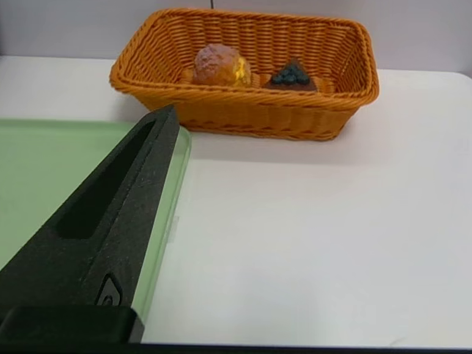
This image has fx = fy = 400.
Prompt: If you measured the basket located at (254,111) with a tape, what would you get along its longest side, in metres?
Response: 0.29

